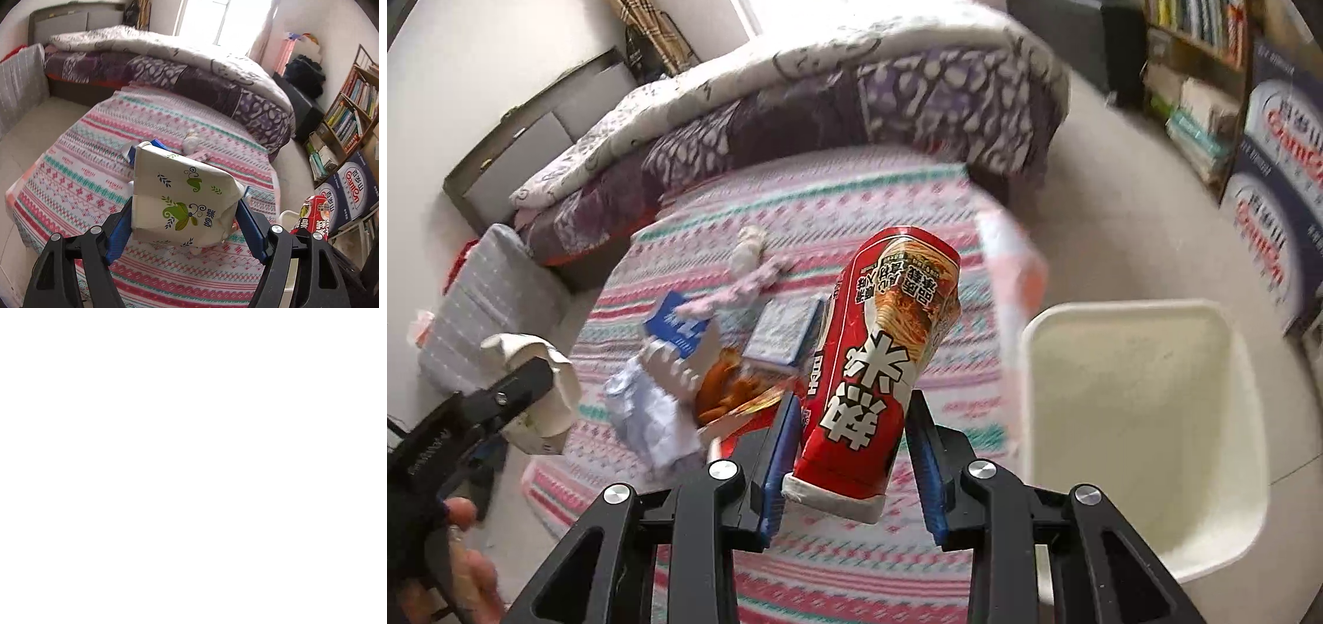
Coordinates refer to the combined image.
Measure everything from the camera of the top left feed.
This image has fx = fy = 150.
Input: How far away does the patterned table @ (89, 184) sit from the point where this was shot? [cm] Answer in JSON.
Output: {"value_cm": 26.6}
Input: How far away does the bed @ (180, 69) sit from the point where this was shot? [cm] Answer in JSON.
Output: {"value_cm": 60.1}
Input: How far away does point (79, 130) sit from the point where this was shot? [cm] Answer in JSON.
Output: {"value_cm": 34.6}
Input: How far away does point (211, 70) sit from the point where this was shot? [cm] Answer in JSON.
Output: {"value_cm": 61.8}
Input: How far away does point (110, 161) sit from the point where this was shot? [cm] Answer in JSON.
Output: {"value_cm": 31.6}
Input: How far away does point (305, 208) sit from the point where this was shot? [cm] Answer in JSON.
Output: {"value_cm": 17.4}
